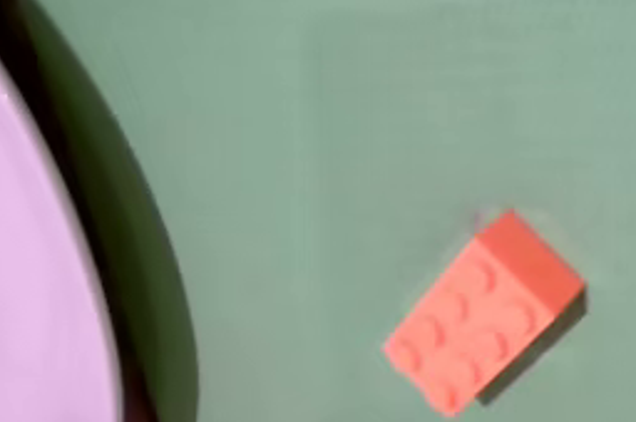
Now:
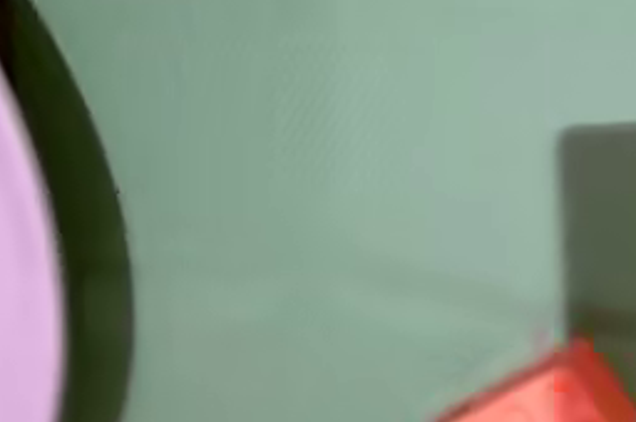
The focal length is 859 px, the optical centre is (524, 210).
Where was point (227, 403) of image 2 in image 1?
[258, 332]
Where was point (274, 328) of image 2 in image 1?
[270, 253]
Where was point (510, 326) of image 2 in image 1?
[447, 210]
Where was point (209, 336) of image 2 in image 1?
[229, 270]
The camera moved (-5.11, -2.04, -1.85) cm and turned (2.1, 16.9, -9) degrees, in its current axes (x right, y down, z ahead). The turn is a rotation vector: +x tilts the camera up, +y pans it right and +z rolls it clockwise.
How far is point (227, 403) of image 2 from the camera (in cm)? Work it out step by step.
Match in image 1: (258, 332)
Lens distortion: small
Corrected for the turn = (258, 332) rotated by (-2.1, -16.9, 9) degrees = (-82, 314)
Parallax in x = -82 − 227 = -309 px
Pixels from centre = -82 − 524 = -606 px
Depth = (focal length × move right − pixels from centre × move ahead) ÷ parallax = (859 × (-5.11) − (-606) × (-1.85)) ÷ (-309) = (-4389.49 − 1121.1) ÷ (-309) = -5510.59 ÷ (-309) = 17.8 cm
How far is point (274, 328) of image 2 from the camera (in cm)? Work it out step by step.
Match in image 1: (270, 253)
Lens distortion: small
Corrected for the turn = (270, 253) rotated by (-2.1, -16.9, 9) degrees = (-49, 225)
Parallax in x = -49 − 274 = -323 px
Pixels from centre = -49 − 524 = -573 px
Depth = (focal length × move right − pixels from centre × move ahead) ÷ parallax = (859 × (-5.11) − (-573) × (-1.85)) ÷ (-323) = (-4389.49 − 1060.05) ÷ (-323) = -5449.54 ÷ (-323) = 16.9 cm
